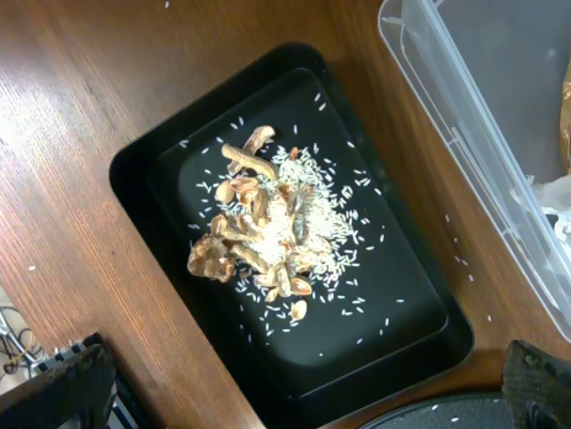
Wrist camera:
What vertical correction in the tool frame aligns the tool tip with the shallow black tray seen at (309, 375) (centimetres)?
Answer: 21.3 cm down
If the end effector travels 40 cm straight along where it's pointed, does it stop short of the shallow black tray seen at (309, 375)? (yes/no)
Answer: no
